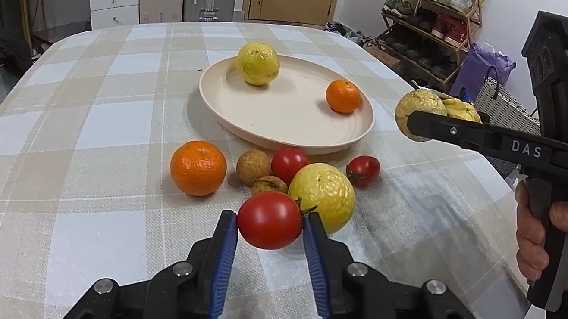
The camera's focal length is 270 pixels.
**Question:** Jaw opening for the lemon? Use centimeters. Leave out the unit.
**Answer:** 5.9

**Question:** In terms of distance to the camera, which is greater: the mandarin or the table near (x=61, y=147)?
**Answer:** mandarin

**Question:** Width across the mandarin, please. Use centimeters. Leave out the unit.
**Answer:** 5.1

**Question:** Quick check: how far is the lemon near (x=258, y=63) from the table? Use centimeters. Leave out the unit.
**Answer:** 26.8

**Question:** Find the distance between the lemon and the camera. Use centimeters. Leave out the unit.
**Answer:** 34.1

